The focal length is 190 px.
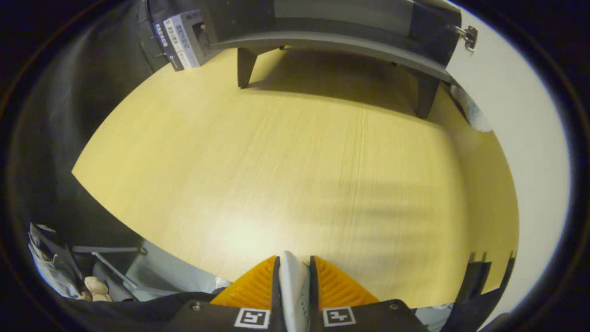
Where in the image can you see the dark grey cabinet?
(338, 23)

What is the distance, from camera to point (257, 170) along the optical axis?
0.222m

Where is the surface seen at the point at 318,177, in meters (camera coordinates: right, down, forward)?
(0.027, 0.015, 0.211)

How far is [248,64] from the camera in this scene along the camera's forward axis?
10.85 inches

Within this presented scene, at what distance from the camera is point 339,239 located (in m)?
0.173

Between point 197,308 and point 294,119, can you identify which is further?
point 294,119

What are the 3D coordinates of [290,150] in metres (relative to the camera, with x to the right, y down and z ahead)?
(-0.005, -0.022, 0.233)

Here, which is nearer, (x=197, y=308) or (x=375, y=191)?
(x=197, y=308)

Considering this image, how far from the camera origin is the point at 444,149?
222 millimetres

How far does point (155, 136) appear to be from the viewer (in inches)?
10.82

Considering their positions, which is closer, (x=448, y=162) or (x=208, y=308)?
(x=208, y=308)

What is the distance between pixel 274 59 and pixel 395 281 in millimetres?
501

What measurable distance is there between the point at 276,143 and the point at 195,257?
18.6cm

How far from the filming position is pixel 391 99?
28.0 cm

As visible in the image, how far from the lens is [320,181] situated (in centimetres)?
20.8

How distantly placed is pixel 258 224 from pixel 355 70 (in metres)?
0.370

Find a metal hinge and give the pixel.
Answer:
[466, 35]

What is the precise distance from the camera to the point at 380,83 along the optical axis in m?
0.308

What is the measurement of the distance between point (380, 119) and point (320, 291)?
0.257 m

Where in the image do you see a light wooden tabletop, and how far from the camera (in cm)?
[292,162], 22.4 cm
